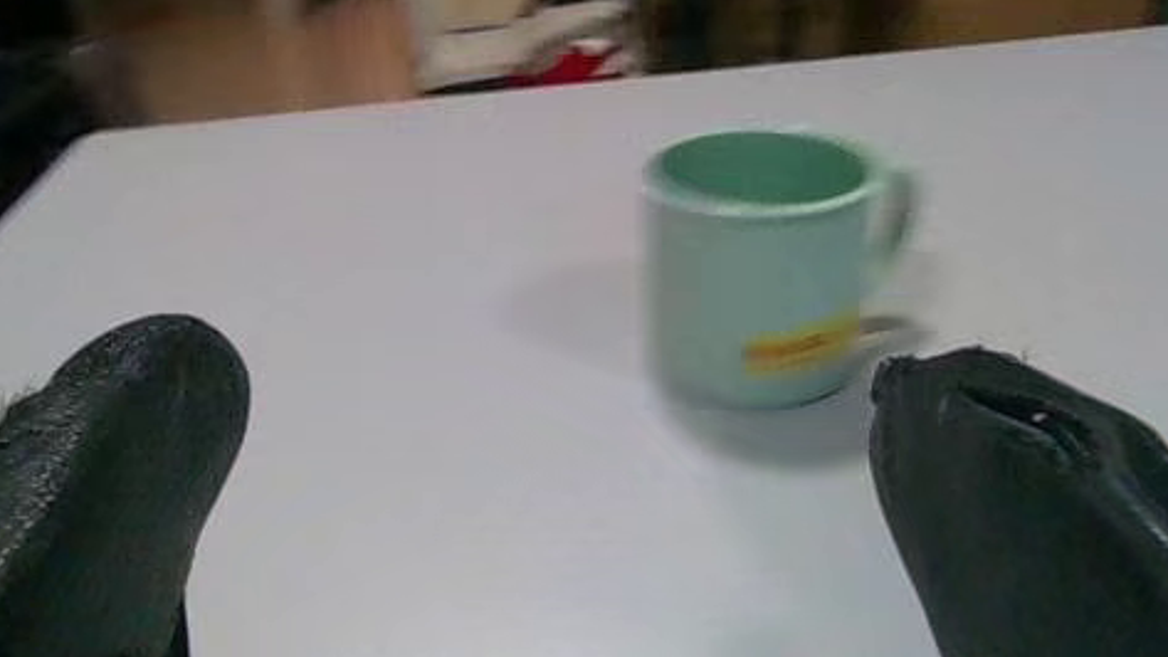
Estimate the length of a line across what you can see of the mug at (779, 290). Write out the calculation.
True size ≈ 10.1 cm
Endpoints: (779, 132), (779, 408)
Size in the image = 408 - 132 = 276 px
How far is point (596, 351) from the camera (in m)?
0.402
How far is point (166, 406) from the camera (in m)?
0.083
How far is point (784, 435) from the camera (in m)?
0.346
